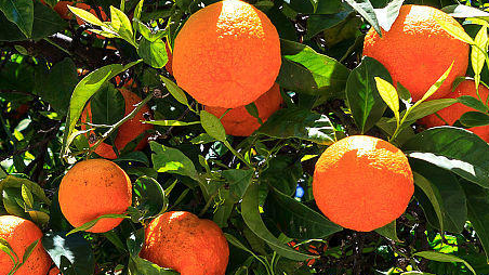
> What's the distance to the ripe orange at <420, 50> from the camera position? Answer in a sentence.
In camera coordinates, the ripe orange at <420, 50> has a depth of 0.975 m.
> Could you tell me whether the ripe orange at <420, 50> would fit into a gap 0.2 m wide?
yes
